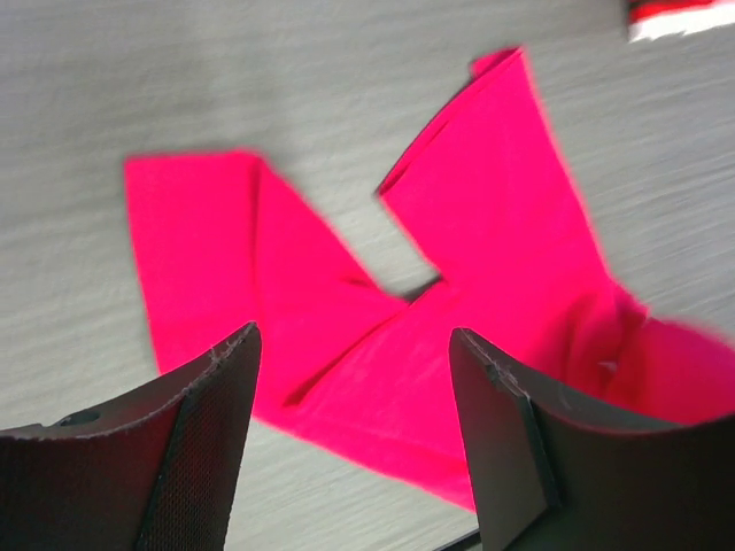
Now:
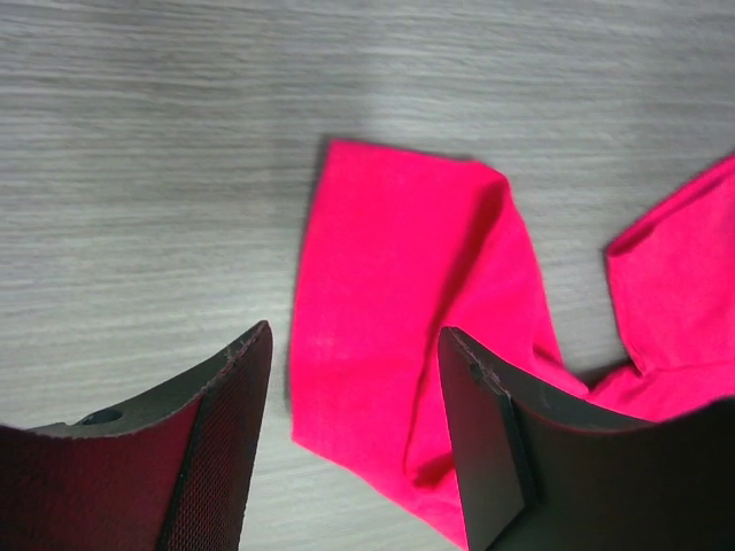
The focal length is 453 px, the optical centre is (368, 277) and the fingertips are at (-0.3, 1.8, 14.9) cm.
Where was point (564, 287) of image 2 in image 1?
[355, 229]
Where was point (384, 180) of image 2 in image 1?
[173, 179]
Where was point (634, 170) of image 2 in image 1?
[372, 130]
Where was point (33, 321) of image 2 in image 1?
out of view
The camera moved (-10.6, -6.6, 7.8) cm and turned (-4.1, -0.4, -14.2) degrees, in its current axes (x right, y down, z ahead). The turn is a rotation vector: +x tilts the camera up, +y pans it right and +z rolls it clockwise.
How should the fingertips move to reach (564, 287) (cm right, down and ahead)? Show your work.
Match in image 1: (355, 229)
Lens distortion: small
With the camera's turn undone = (355, 229) rotated by (4.1, 0.4, 14.2) degrees = (374, 195)
Shift in x = 374 - 564 = -190 px
Pixels from centre = 374 - 368 = 6 px
Depth = (focal length × move right - pixels from centre × move ahead) / shift = (453 × (-10.6) - 6 × 7.8) / (-190) = (-4801.8 - 46.8) / (-190) = -4848.6 / (-190) = 25.5 cm
Right of the camera = (x - centre x) × depth / focal length = (564 - 368) × 25.5 / 453 = 11.0 cm
Down from the camera = (y - centre y) × depth / focal length = (287 - 277) × 25.5 / 453 = 0.6 cm
Offset = (right, down, depth) - fingertips = (11.0, 0.6, 25.5) - (-0.3, 1.8, 14.9) = (11.3, -1.2, 10.6) cm
If I closed now, would that point be between the fingertips? no
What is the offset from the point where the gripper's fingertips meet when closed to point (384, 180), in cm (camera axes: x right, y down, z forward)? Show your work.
Match in image 1: (173, 179)
Lens distortion: small
With the camera's turn undone = (173, 179) rotated by (4.1, 0.4, 14.2) degrees = (207, 99)
Shift in x = 207 - 384 = -177 px
Pixels from centre = 207 - 368 = -161 px
Depth = (focal length × move right - pixels from centre × move ahead) / shift = (453 × (-10.6) - (-161) × 7.8) / (-177) = (-4801.8 - (-1255.8)) / (-177) = -3546 / (-177) = 20.0 cm
Right of the camera = (x - centre x) × depth / focal length = (384 - 368) × 20.0 / 453 = 0.7 cm
Down from the camera = (y - centre y) × depth / focal length = (180 - 277) × 20.0 / 453 = -4.3 cm
Offset = (right, down, depth) - fingertips = (0.7, -4.3, 20.0) - (-0.3, 1.8, 14.9) = (1.0, -6.1, 5.1) cm
If I closed now, would that point be between the fingertips? no
